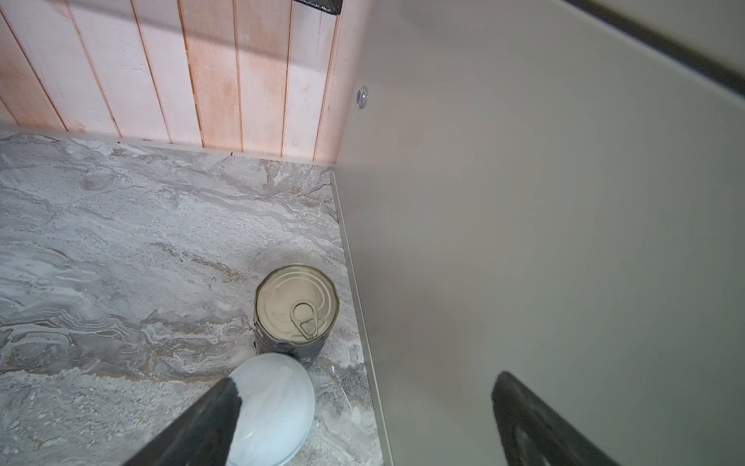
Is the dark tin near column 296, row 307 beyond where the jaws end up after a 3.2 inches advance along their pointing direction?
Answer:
yes
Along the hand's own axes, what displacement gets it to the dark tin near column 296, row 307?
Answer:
2.3 inches to the left, then 2.6 inches down, then 4.8 inches forward
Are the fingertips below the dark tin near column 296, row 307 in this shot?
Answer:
yes
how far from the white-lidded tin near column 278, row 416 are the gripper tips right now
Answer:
5.6 inches
